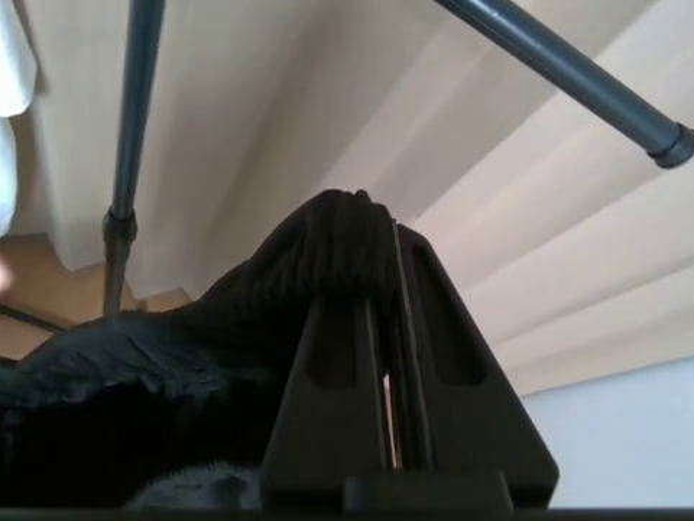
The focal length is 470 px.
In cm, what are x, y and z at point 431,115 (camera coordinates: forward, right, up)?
(58.5, 10.5, 17.9)

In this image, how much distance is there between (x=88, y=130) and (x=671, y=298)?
996 mm

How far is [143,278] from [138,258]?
106 mm

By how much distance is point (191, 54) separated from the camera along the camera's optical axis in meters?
0.562

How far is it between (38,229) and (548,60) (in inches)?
44.22

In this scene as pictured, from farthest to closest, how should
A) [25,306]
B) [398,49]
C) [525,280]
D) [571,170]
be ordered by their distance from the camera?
1. [25,306]
2. [525,280]
3. [571,170]
4. [398,49]

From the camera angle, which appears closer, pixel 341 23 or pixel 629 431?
pixel 341 23

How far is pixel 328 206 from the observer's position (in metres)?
0.117

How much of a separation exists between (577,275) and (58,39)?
83.3cm

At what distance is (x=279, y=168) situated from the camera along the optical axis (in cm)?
74.3

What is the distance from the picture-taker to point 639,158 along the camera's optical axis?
56.0cm

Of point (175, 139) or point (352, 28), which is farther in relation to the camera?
point (175, 139)

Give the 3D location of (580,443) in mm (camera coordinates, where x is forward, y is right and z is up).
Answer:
(1020, 508, -398)

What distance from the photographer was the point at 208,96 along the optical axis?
0.623 metres

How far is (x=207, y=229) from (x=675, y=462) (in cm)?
98.0

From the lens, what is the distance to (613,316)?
858 millimetres

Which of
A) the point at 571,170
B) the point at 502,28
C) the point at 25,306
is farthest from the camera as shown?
the point at 25,306

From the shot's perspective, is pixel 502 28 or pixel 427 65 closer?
pixel 502 28

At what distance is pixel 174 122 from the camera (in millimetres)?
662

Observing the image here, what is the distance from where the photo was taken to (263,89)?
63.1 cm

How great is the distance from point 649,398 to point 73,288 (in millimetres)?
1334

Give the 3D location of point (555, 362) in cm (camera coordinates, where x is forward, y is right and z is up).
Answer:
(106.1, 47.1, -23.0)

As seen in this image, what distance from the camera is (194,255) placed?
3.534 feet
